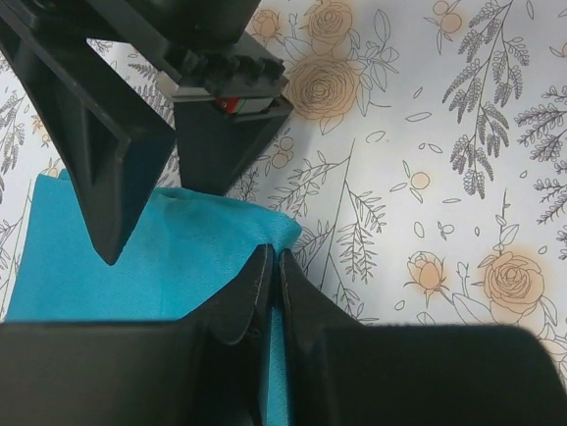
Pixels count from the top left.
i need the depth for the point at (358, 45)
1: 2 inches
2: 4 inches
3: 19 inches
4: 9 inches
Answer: 4
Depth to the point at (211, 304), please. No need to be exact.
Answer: 3 inches
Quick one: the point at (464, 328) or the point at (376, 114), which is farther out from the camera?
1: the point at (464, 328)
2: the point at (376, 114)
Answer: 2
